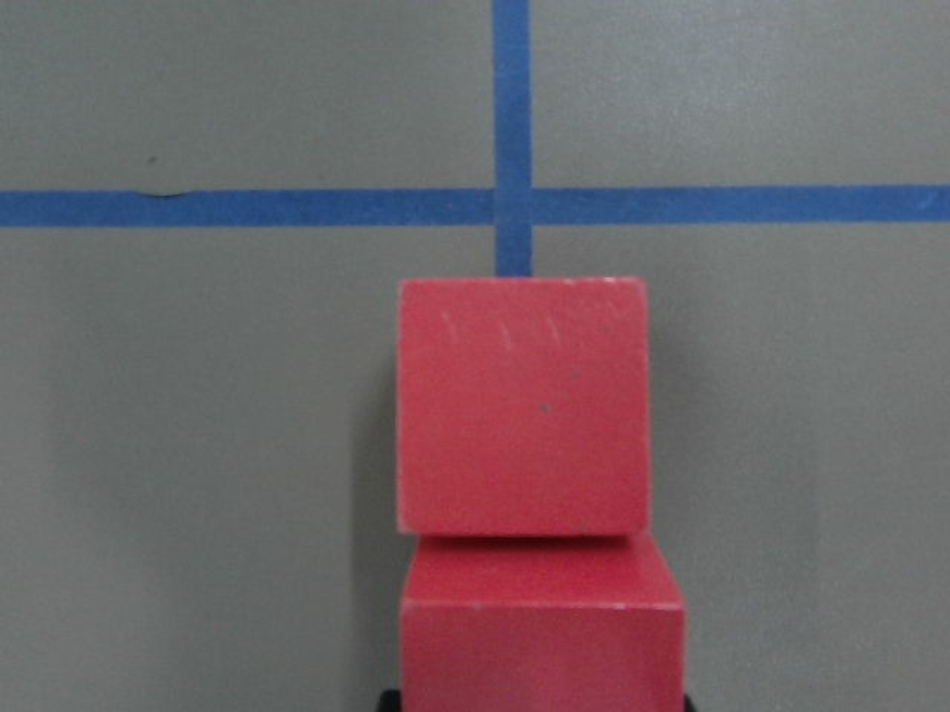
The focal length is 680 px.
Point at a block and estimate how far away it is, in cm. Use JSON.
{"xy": [523, 378], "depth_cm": 13.5}
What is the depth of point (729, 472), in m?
0.18
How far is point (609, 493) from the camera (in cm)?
13.5
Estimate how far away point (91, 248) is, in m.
0.19
